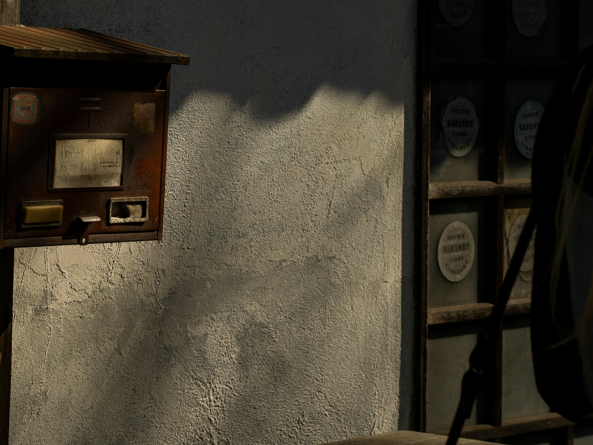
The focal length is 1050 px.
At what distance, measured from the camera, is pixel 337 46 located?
3384 mm

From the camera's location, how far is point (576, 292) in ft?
4.25

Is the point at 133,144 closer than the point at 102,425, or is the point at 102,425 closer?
the point at 133,144

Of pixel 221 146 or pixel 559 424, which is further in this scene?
pixel 559 424

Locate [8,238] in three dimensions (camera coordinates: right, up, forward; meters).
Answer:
(-0.59, -0.03, 2.16)

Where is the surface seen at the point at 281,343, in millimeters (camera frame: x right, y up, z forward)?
(-48, -381, 3325)

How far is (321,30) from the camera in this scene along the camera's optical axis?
11.0ft

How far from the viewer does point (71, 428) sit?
9.47ft

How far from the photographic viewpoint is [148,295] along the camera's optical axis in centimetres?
303

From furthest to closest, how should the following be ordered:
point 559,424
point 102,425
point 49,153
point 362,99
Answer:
point 559,424 > point 362,99 > point 102,425 > point 49,153

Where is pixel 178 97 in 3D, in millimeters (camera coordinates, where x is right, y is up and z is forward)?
(-338, 361, 3015)

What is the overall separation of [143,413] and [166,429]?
0.31 feet

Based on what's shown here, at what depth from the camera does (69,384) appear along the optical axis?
287 cm

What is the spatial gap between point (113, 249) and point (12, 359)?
1.41ft

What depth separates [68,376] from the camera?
2.87 metres

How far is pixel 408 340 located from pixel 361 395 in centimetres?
27

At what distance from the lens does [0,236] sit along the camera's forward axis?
7.01ft

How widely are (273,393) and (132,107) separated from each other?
128 cm

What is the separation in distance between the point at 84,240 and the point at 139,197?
17 centimetres

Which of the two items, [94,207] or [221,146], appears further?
[221,146]

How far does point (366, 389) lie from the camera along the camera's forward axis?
11.7 feet

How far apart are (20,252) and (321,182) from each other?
1065mm

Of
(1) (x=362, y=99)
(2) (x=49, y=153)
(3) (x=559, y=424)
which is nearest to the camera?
(2) (x=49, y=153)
